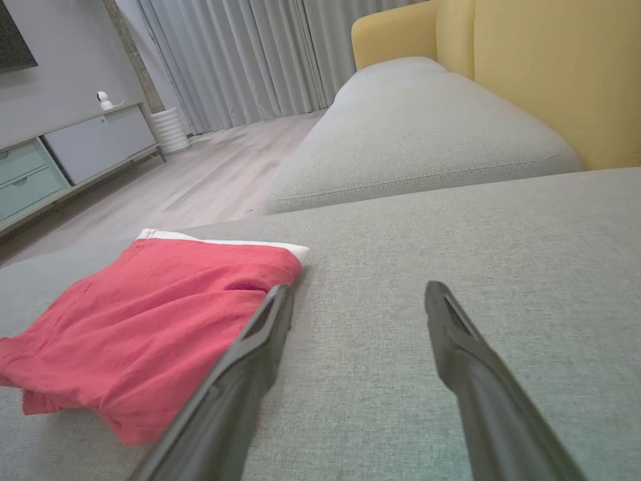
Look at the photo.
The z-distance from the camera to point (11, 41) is seven feet.
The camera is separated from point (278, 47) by eleven feet.
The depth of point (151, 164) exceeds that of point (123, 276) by nine feet.
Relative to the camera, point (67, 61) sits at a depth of nine feet.
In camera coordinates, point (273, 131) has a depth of ten feet.
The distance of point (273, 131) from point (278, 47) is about three feet.
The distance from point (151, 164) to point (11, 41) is four feet.
